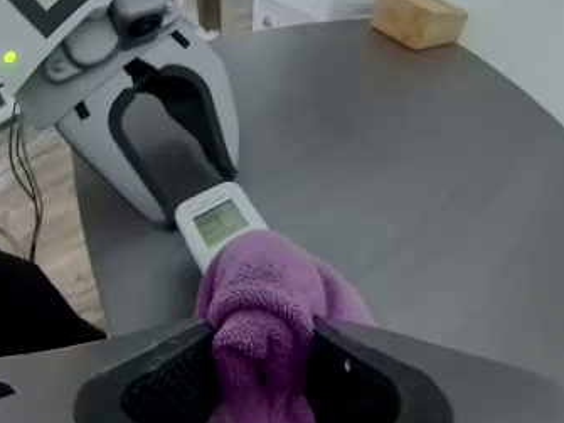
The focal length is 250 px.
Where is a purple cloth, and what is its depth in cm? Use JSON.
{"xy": [265, 289], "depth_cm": 9.3}
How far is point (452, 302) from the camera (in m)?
0.154
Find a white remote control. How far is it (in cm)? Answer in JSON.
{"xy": [221, 213], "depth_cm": 16.5}
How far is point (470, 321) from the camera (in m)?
0.145
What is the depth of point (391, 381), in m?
0.051
